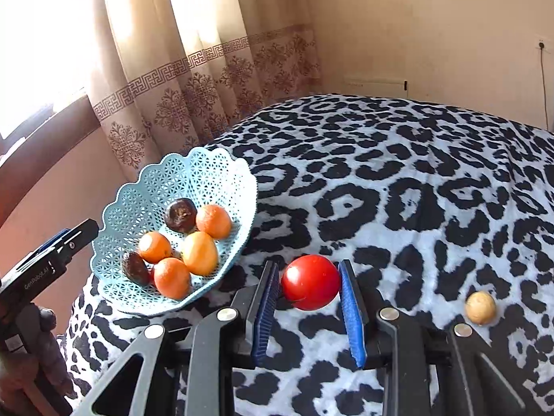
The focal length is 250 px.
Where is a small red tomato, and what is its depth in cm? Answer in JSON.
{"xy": [311, 283], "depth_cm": 10.6}
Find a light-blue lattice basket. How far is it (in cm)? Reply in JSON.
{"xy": [209, 176], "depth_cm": 30.0}
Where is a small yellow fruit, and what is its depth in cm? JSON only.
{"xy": [480, 304], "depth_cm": 14.2}
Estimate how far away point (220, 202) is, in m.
0.292
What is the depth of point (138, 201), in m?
0.277
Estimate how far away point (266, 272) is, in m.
0.108
